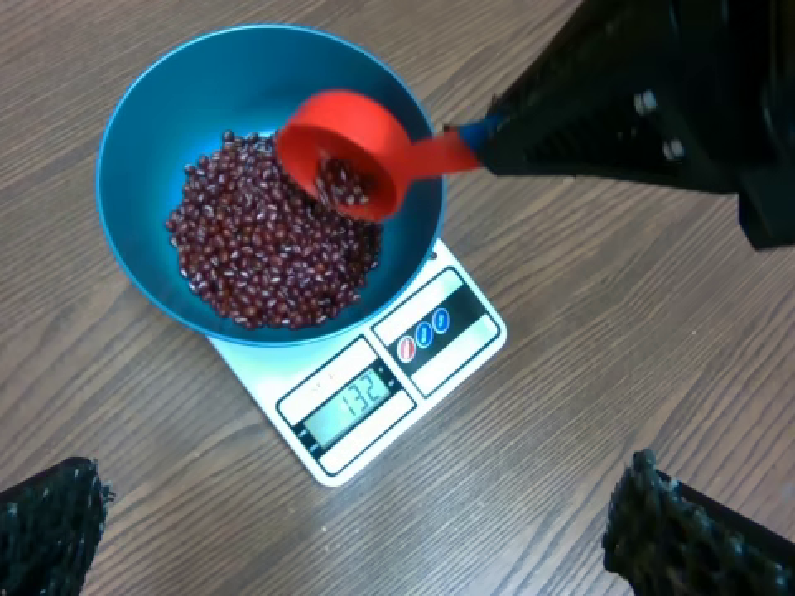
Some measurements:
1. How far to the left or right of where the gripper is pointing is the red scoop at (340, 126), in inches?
Left: 0.4 inches.
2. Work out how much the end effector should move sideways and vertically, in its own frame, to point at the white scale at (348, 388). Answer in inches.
Left: 0.4 inches, down: 4.6 inches.
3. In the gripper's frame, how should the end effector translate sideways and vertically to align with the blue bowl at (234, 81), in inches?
Left: 2.9 inches, up: 2.0 inches.
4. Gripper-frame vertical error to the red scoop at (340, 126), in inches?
Up: 1.5 inches.
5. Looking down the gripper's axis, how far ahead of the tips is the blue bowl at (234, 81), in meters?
~0.251 meters.
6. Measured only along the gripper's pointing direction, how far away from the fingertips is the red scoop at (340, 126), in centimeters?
~16.2 centimeters.
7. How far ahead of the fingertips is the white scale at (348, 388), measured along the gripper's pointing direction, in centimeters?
~19.6 centimeters.
